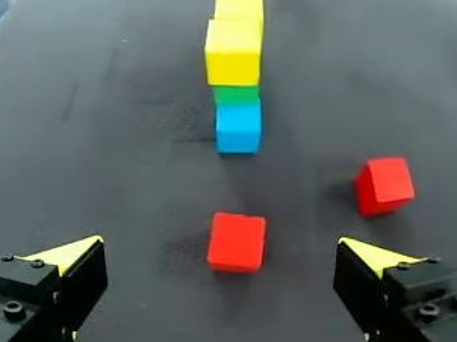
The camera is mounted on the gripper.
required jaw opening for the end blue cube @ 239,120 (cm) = 3.0
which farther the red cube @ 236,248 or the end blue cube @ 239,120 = end blue cube
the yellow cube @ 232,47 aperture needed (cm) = 3.0
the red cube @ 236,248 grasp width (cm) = 3.0
